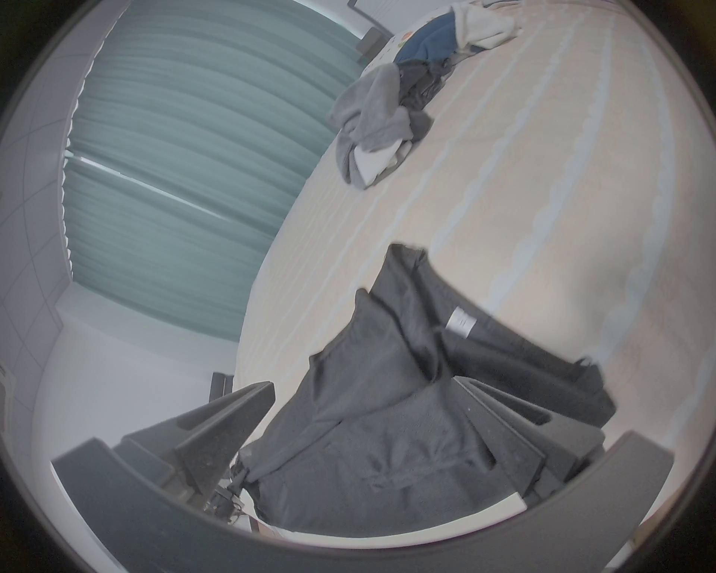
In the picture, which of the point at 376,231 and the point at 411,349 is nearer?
the point at 411,349

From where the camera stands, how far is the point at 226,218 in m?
1.364

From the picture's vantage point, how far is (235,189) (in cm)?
124.3

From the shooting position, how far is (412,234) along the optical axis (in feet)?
0.678

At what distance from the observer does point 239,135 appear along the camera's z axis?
1.004m

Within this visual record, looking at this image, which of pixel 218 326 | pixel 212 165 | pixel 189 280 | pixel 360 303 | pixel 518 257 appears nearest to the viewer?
pixel 518 257

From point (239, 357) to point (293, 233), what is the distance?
0.736 meters

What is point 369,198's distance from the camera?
0.315m

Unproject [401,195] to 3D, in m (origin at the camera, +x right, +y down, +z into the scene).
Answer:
(0.060, -0.124, 0.246)

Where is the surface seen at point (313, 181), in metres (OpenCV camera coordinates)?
(-0.223, -0.524, 0.881)

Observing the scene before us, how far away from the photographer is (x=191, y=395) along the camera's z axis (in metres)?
1.632

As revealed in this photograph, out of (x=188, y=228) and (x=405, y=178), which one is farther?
(x=188, y=228)

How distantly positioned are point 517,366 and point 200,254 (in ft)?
6.915

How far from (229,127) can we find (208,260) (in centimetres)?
117.1

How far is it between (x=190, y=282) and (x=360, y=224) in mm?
2153

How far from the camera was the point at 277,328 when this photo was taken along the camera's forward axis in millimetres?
492

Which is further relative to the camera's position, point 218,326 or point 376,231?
point 218,326

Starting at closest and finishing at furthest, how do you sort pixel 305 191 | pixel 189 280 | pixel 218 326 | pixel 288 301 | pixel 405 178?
1. pixel 405 178
2. pixel 288 301
3. pixel 305 191
4. pixel 189 280
5. pixel 218 326

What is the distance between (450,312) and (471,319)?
0.059ft

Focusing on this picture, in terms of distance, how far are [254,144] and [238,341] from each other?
2.321m

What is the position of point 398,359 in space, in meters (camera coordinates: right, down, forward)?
(0.031, 0.056, 0.143)

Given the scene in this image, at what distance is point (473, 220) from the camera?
0.149 meters

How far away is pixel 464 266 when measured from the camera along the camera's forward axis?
5.76 inches
